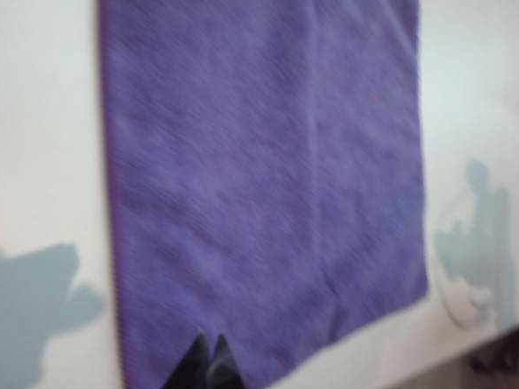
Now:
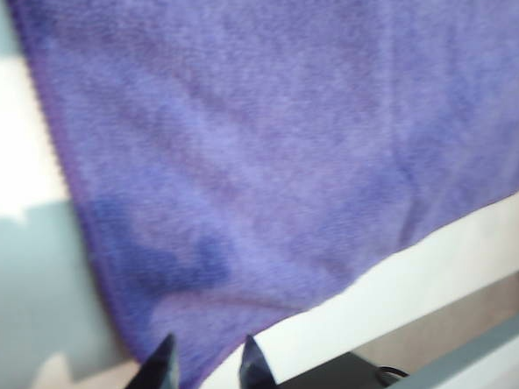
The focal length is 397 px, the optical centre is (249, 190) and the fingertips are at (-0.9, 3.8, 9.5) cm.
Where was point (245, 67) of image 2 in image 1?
[230, 221]
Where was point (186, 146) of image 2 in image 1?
[191, 269]
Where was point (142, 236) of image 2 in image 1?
[155, 328]
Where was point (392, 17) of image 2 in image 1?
[318, 188]
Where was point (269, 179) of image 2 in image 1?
[239, 290]
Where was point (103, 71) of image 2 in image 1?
[148, 224]
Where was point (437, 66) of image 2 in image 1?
[350, 216]
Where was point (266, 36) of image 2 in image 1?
[244, 203]
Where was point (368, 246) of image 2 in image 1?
[305, 341]
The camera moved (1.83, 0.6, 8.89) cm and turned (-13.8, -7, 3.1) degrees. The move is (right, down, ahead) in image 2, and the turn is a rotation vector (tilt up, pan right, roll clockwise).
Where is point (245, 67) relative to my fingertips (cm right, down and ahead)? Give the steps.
In image 1: (230, 221)
Lens distortion: small
With the camera's turn undone = (230, 221) rotated by (13.8, 7, -3.1) degrees = (278, 124)
Parallax in y = 124 - 67 = 57 px
Pixels from centre = 124 - 190 = -66 px
Depth = (focal length * move down - pixels from centre * move ahead) / parallax = (397 * 0.6 - (-66) * 8.89) / 57 = (238.2 - (-586.74)) / 57 = 824.94 / 57 = 14.5 cm
Right of the camera = (x - centre x) * depth / focal length = (245 - 249) * 14.5 / 397 = -0.1 cm
Down from the camera = (y - centre y) * depth / focal length = (67 - 190) * 14.5 / 397 = -4.5 cm
From the fingertips = (right, down, depth) - fingertips = (-0.1, -4.5, 14.5) - (-0.9, 3.8, 9.5) = (0.8, -8.3, 5.0) cm
Between the fingers? no
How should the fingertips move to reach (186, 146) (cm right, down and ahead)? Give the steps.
In image 1: (191, 269)
Lens distortion: small
With the camera's turn undone = (191, 269) rotated by (13.8, 7, -3.1) degrees = (242, 174)
Parallax in x = 242 - 186 = 56 px
Pixels from centre = 242 - 249 = -7 px
Depth = (focal length * move right - pixels from centre * move ahead) / parallax = (397 * 1.83 - (-7) * 8.89) / 56 = (726.51 - (-62.23)) / 56 = 788.74 / 56 = 14.1 cm
Right of the camera = (x - centre x) * depth / focal length = (186 - 249) * 14.1 / 397 = -2.2 cm
Down from the camera = (y - centre y) * depth / focal length = (146 - 190) * 14.1 / 397 = -1.6 cm
From the fingertips = (right, down, depth) - fingertips = (-2.2, -1.6, 14.1) - (-0.9, 3.8, 9.5) = (-1.3, -5.4, 4.6) cm
Between the fingers? no
